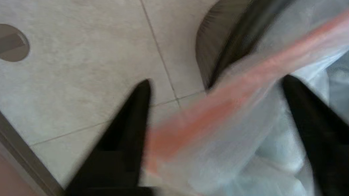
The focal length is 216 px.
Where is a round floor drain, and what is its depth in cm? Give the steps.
Pixel: (7, 41)
Endpoints: (8, 24), (8, 61)
Size in the image = 61 - 24 = 37 px
Physical size: about 6.0 cm
Depth = focal length * physical size / size in the image = 216 * 6.0 / 37 = 35.0 cm
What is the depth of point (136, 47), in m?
0.374
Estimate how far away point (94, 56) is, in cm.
37.2
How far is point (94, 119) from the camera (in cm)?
41.9
